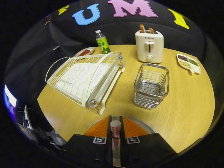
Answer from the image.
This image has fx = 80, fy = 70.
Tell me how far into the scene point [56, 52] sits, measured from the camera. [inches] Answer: 31.2 in
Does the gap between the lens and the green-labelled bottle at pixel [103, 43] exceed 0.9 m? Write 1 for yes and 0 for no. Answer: 0
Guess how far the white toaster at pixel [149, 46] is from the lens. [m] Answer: 0.241 m
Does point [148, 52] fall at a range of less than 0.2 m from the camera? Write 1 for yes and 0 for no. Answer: 0
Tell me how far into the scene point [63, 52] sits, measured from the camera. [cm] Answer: 85.6 cm
